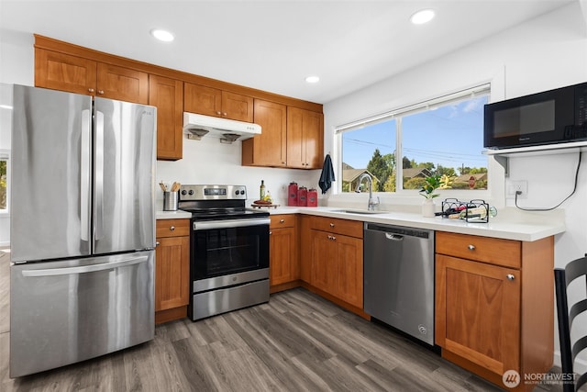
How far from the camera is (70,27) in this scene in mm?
2098

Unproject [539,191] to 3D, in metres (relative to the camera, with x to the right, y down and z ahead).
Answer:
(1.71, -0.03, 1.98)

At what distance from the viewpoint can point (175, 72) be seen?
9.30ft

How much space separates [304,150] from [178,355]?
268cm

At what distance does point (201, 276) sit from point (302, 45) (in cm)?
219

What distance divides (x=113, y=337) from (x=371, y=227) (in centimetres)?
210

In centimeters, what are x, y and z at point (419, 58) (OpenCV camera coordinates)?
(114, -124, 258)

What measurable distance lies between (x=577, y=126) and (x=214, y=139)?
3107mm

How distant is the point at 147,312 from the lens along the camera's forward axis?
214 centimetres

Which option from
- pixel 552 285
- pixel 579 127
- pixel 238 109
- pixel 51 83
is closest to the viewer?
pixel 579 127

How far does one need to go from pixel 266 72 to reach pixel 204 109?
76 cm

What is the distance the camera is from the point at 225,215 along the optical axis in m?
2.72

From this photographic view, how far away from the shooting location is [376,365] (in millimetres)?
1907

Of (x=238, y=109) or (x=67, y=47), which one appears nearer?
(x=67, y=47)

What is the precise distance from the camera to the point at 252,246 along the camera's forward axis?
2924 millimetres

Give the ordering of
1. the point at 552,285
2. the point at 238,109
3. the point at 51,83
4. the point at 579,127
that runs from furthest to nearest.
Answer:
1. the point at 238,109
2. the point at 51,83
3. the point at 552,285
4. the point at 579,127

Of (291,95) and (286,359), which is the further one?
(291,95)

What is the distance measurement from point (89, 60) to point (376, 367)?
129 inches

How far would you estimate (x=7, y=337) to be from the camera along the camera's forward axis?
2232 mm

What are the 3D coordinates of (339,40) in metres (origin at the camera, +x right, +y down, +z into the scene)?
(0.37, -1.24, 2.28)

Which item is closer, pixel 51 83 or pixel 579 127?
pixel 579 127

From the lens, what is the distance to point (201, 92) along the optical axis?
3002 millimetres

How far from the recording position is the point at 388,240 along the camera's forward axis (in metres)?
2.28
